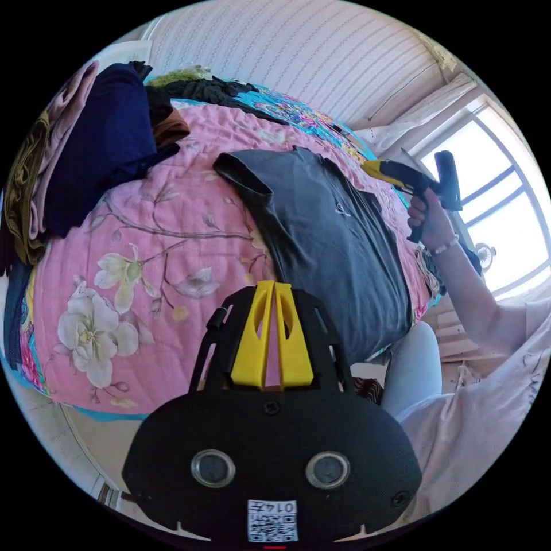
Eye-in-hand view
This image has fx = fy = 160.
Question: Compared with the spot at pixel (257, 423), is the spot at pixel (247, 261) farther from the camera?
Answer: Yes.

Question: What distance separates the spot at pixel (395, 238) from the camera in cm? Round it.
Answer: 47 cm.

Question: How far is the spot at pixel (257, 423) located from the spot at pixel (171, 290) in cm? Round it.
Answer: 18 cm.

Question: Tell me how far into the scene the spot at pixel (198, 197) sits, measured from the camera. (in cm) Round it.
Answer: 21 cm.

